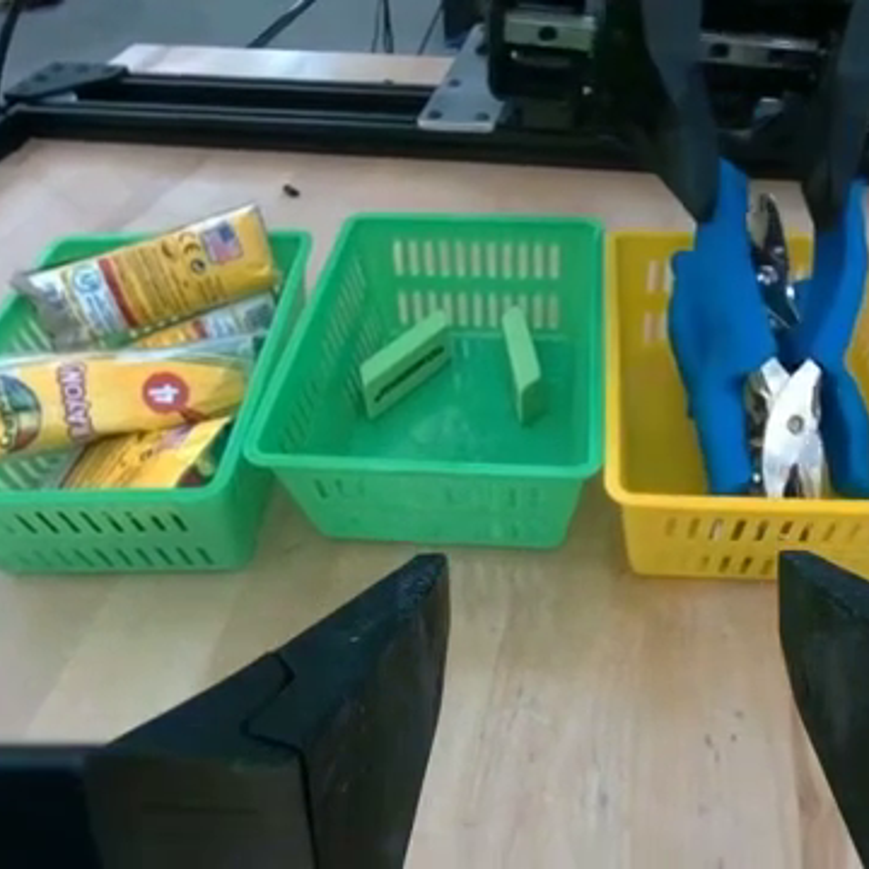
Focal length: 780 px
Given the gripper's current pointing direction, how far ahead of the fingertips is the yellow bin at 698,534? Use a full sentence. The remaining forward travel before the fingers are even with the yellow bin at 698,534 is 12.3 cm.
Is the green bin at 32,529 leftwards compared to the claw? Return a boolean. True
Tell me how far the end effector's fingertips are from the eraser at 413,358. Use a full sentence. The eraser at 413,358 is located 24.6 cm from the end effector's fingertips.
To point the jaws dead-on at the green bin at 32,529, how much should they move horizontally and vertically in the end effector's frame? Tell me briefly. Move 17.4 cm left and 5.8 cm down.
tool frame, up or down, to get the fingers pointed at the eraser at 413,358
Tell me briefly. It's down in the gripper's frame.
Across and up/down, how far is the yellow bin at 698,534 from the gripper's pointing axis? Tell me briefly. Move 4.0 cm right and 5.5 cm down.
